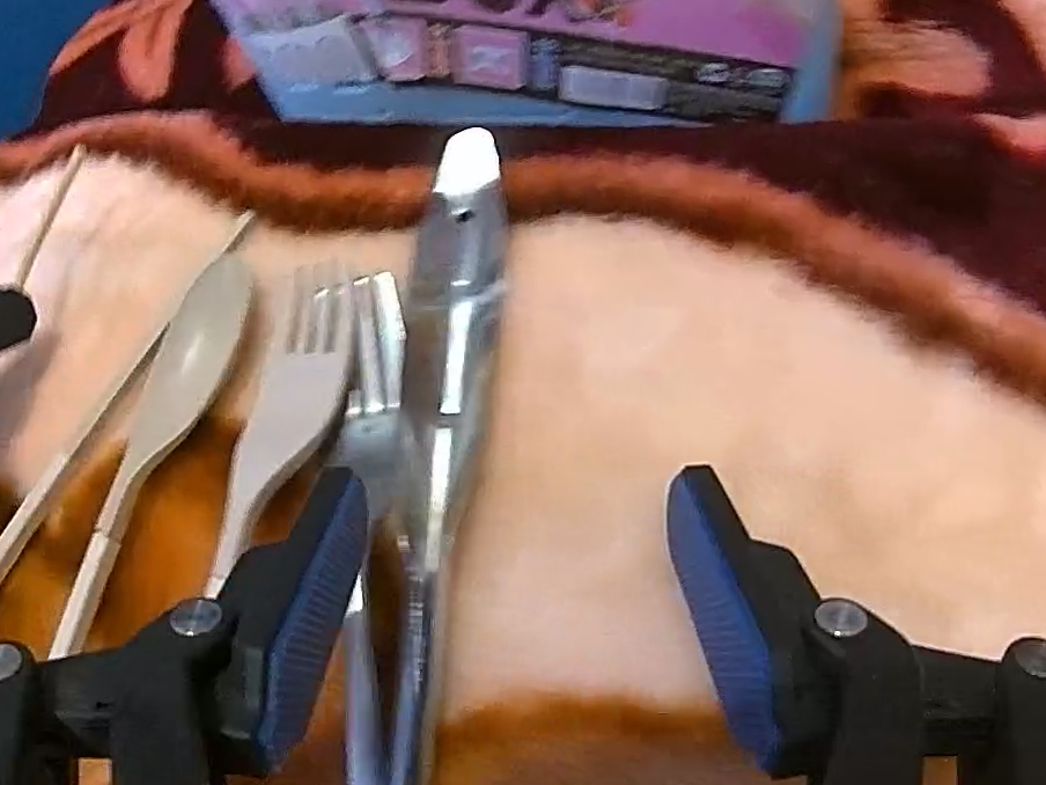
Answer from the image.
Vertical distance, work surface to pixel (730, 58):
18 mm
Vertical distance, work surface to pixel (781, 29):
27 mm
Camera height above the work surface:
130 mm
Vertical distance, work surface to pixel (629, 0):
37 mm
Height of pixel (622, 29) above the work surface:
28 mm
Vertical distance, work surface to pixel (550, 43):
25 mm
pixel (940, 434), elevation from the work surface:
0 mm
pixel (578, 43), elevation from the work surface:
24 mm
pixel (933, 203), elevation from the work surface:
0 mm
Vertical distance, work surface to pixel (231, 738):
59 mm
